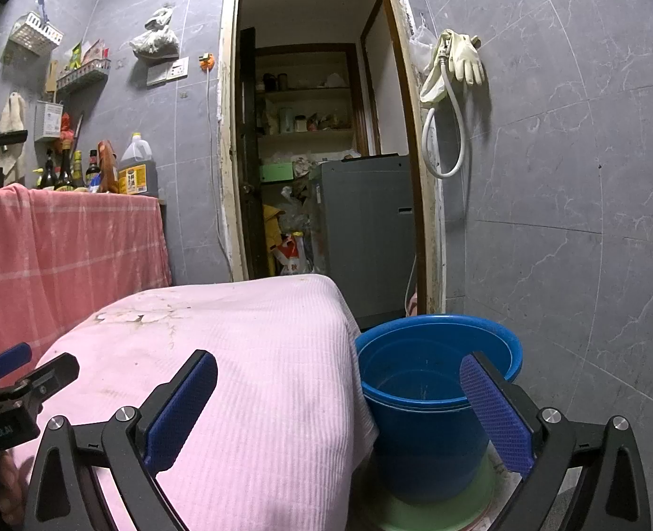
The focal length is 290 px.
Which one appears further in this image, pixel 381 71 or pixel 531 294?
pixel 381 71

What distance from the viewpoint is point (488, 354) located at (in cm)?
42.6

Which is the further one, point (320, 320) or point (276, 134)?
point (276, 134)

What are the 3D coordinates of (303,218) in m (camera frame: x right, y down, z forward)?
(-0.159, -0.320, 1.950)

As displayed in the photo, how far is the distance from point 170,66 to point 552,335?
1.523 m

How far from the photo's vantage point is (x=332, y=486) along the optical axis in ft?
0.535

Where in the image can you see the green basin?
[437, 516]

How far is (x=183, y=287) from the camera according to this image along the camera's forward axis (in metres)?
0.575

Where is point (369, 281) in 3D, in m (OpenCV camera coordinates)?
(0.210, 0.078, 1.404)

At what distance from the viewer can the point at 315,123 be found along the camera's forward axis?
6.964 feet

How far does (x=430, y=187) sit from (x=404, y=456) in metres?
0.909

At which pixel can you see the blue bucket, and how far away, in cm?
(437, 355), 51.9 cm

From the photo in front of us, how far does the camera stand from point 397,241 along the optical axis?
1.395 meters

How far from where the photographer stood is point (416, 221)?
1.117 metres

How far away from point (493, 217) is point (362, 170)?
2.243 ft

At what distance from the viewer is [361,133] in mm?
2083

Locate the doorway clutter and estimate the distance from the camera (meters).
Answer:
[291,237], 1.926 meters

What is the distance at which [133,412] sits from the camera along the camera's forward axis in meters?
0.063

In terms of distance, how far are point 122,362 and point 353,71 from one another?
2478 millimetres

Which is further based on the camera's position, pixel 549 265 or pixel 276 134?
pixel 276 134
